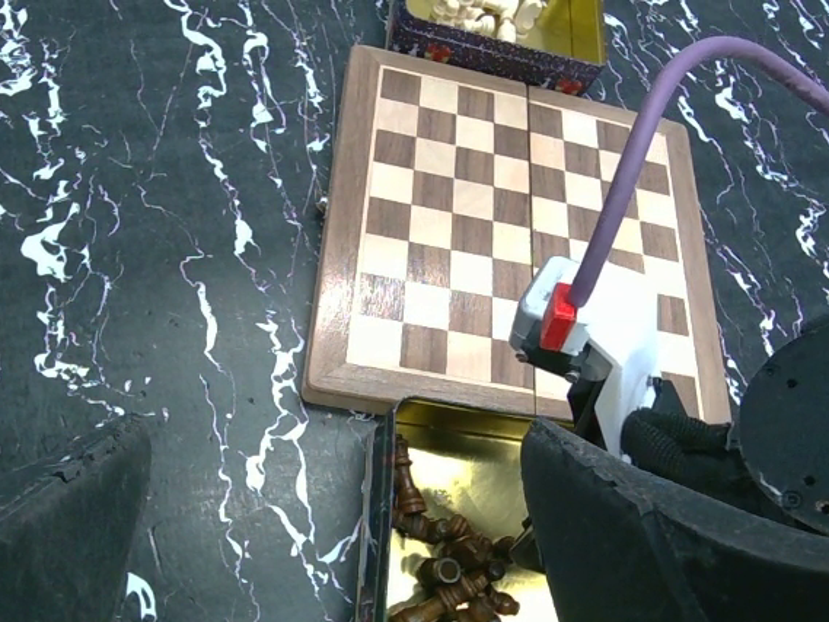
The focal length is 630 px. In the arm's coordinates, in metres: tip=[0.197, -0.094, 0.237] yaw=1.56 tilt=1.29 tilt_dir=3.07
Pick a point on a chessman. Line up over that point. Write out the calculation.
Chessman: pixel (465, 608)
Spot straight below the gripper: (256, 545)
Gap right in the image ≈ 0.109 m
Gap up in the image ≈ -0.034 m
Image right, in the arm's axes = (cos(yaw), sin(yaw)) = (cos(1.56), sin(1.56)) = (0.011, 1.000)
Image up, in the arm's axes = (-sin(yaw), cos(yaw)) = (-1.000, 0.011)
Move = gap right · image right + gap up · image up = 0.109 · (0.011, 1.000) + (-0.034) · (-1.000, 0.011) = (0.035, 0.109) m
Goal = tip + move = (0.197, -0.094) + (0.035, 0.109) = (0.232, 0.015) m
Length of the move = √(0.035² + 0.109²) = 0.114 m
Lined up before moving (within 0.02 m)? 0.114 ≥ 0.02, so no
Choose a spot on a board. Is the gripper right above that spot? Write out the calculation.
Board: pixel (477, 156)
Spot straight below the gripper: (256, 545)
Gap right in the image ≈ 0.144 m
Gap up in the image ≈ 0.275 m
Image right, in the arm's axes = (cos(yaw), sin(yaw)) = (cos(1.56), sin(1.56)) = (0.011, 1.000)
Image up, in the arm's axes = (-sin(yaw), cos(yaw)) = (-1.000, 0.011)
Move = gap right · image right + gap up · image up = 0.144 · (0.011, 1.000) + 0.275 · (-1.000, 0.011) = (-0.273, 0.147) m
Goal = tip + move = (0.197, -0.094) + (-0.273, 0.147) = (-0.076, 0.053) m
Length of the move = √((-0.273)² + 0.147²) = 0.310 m
Lined up (within 0.02 m)? 0.310 ≥ 0.02, so no
